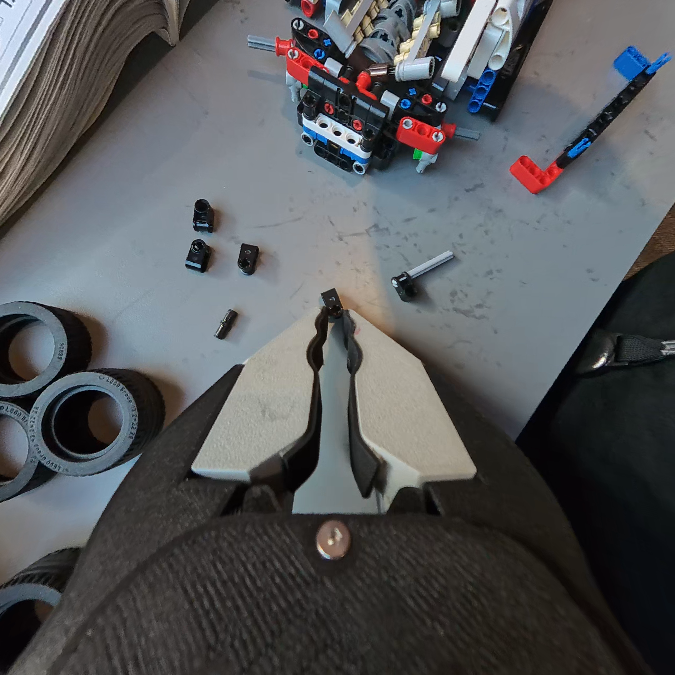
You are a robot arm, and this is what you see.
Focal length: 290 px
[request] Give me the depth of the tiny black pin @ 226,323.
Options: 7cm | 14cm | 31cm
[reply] 14cm
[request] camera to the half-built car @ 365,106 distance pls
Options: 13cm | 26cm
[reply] 13cm
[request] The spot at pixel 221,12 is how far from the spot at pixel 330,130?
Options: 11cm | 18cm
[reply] 11cm
